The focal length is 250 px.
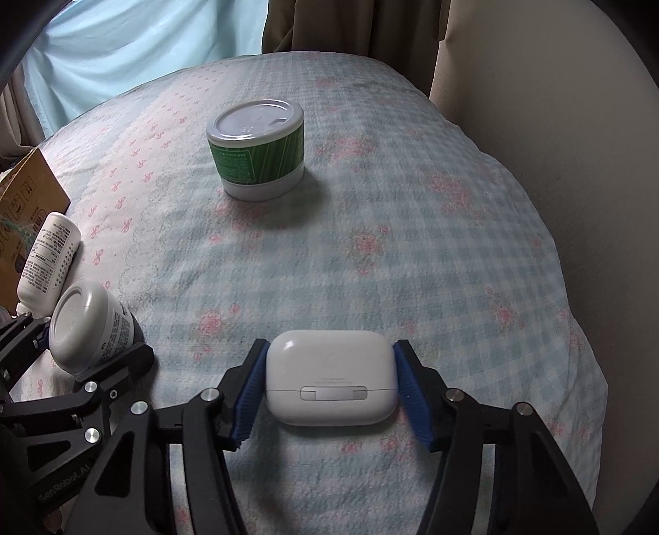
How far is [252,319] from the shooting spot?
5.01 inches

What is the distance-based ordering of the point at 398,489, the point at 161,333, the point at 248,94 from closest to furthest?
the point at 398,489, the point at 161,333, the point at 248,94

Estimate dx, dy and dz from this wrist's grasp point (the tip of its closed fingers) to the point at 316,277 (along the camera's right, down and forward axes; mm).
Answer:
(-9, -39, 11)

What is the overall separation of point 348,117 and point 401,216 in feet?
0.507

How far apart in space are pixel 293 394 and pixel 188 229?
13.4cm

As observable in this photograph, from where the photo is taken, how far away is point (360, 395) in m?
0.094

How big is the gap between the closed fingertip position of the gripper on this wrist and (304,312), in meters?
0.025

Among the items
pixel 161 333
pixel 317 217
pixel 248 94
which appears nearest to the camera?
pixel 161 333

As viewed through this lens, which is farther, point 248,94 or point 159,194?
point 248,94

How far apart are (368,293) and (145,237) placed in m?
0.167

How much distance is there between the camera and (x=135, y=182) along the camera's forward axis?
0.598 ft

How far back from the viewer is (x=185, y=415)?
61 millimetres

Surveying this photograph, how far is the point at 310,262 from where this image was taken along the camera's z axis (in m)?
0.145

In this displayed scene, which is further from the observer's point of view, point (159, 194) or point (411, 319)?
point (159, 194)

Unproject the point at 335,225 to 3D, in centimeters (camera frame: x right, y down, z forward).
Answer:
(0.3, -3.6, 15.8)

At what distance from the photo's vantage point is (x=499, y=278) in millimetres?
147

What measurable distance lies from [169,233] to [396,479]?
0.675 ft

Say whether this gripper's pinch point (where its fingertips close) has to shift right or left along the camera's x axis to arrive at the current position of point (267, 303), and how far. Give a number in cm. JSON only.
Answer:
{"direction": "left", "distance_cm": 3.5}

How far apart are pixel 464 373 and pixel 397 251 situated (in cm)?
8.2

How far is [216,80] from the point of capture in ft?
1.057

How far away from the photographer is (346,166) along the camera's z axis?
0.188 meters

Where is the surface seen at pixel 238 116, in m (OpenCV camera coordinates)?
(-0.065, -0.117, 0.142)

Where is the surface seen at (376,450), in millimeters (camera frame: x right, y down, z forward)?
(21, 76, 95)

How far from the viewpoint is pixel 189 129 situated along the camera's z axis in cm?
22.7

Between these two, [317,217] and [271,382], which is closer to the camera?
[271,382]

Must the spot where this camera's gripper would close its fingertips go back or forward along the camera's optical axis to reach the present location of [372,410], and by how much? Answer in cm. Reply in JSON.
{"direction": "back", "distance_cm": 3.6}

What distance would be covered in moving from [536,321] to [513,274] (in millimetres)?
39
